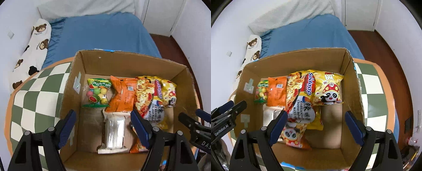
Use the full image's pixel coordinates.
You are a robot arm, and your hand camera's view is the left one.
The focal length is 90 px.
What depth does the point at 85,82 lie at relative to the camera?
0.266 metres

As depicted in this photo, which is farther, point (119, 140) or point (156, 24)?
point (156, 24)

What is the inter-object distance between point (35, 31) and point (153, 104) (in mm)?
1309

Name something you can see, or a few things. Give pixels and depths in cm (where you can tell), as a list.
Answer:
- open cardboard box (129, 64): 22.3 cm
- white door (161, 8)
- green watermelon candy bag (97, 92): 22.9 cm
- yellow panda chip bag (169, 92): 22.8 cm
- blue bed (99, 34): 83.6 cm
- orange packet (123, 95): 22.5 cm

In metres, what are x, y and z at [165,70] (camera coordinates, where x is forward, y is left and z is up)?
(0.226, -0.179, 0.046)

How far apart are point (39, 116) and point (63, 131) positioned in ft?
0.737

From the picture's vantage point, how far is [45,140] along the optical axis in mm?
51

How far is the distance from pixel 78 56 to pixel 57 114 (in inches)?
6.57

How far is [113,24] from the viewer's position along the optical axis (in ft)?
2.939

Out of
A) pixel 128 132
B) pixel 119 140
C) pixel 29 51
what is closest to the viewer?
pixel 119 140

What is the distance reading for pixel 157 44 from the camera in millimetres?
1397

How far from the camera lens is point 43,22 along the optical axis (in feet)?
2.512

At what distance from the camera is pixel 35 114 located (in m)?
0.215

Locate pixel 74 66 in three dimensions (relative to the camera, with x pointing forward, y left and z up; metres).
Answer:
(0.181, 0.066, 0.041)

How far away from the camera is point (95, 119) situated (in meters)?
0.231

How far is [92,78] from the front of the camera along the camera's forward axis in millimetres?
273

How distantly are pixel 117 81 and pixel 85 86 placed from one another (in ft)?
0.313

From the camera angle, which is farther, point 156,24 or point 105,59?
point 156,24
